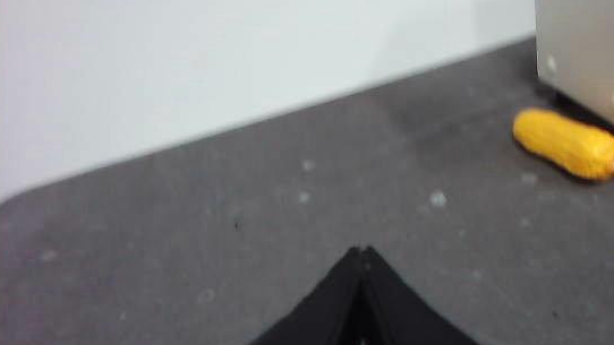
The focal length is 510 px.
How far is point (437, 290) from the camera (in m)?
0.400
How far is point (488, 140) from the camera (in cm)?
57.7
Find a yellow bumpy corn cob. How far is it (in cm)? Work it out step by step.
Location: (587, 151)
Edges: (559, 166), (576, 121)
Apparent size = √((576 − 559)² + (166 − 121)²) = 48 px
Real size ≈ 4.7 cm
Depth = focal length × real size ÷ apparent size = 510 × 4.7 ÷ 48 = 49.9 cm
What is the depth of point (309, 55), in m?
0.759
